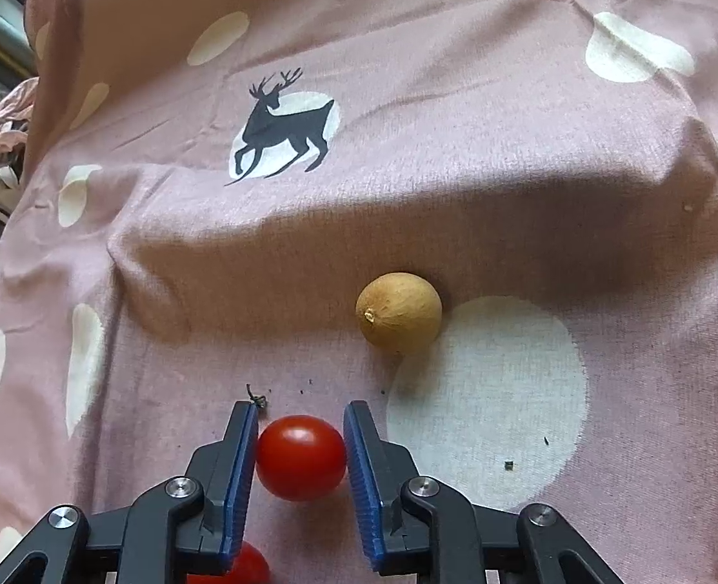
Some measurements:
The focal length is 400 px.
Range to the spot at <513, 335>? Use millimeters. Approx. 124 millimeters.
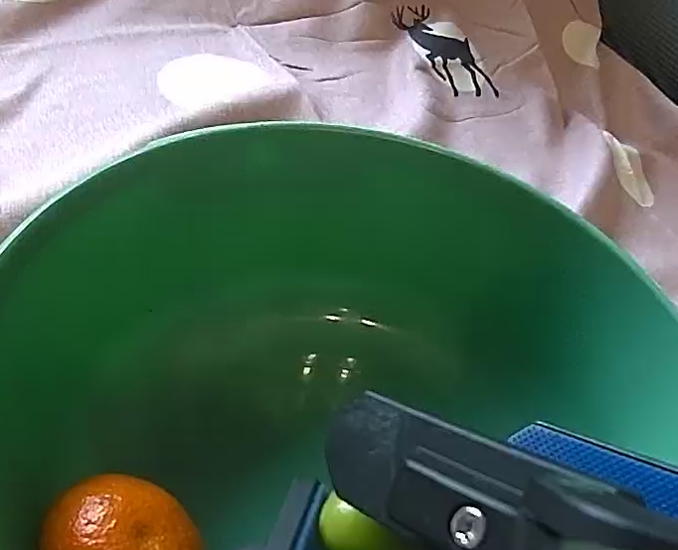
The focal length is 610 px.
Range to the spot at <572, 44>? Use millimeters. Approx. 516 millimeters.
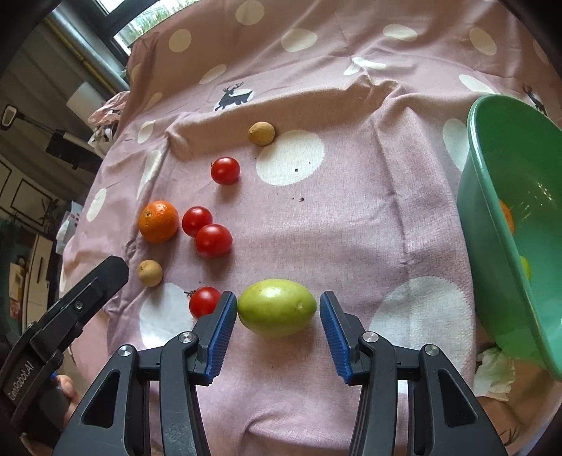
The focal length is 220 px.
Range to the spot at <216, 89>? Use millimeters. Approx. 303 millimeters.
